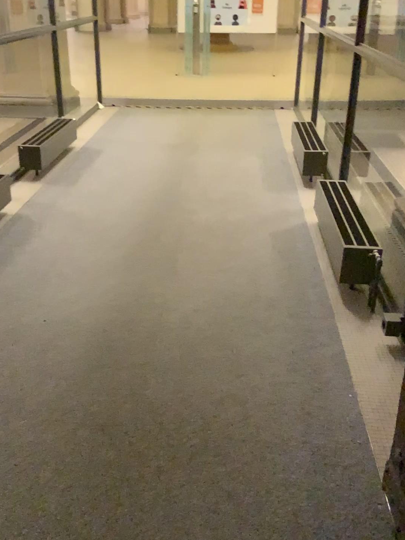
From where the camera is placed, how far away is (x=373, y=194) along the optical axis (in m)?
4.48

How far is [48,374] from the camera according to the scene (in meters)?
2.58

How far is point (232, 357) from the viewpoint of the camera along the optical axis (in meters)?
2.72

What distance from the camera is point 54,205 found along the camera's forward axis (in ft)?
14.7

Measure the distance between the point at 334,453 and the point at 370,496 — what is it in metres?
0.21

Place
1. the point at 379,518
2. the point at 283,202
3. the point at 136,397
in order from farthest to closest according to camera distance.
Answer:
the point at 283,202 > the point at 136,397 > the point at 379,518

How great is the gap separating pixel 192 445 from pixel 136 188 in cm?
294

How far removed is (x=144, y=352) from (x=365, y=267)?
4.12ft

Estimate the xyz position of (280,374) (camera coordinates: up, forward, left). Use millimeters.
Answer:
(-450, 2617, -335)

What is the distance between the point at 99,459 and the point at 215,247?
6.29 feet

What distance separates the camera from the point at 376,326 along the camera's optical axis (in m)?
3.02

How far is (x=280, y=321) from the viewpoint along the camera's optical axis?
3.02 metres

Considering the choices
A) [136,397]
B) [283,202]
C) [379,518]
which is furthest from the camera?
[283,202]

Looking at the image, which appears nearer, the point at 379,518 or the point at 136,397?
the point at 379,518

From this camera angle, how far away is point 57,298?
320 cm

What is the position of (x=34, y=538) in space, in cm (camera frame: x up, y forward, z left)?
(-81, 183, 51)

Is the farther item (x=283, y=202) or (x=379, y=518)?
(x=283, y=202)

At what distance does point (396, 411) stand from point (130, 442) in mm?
945

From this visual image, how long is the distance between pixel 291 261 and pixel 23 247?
169 centimetres

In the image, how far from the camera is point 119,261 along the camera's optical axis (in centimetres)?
362

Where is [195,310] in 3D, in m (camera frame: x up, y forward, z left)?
(-0.20, 3.11, 0.04)

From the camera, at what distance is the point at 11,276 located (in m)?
3.44
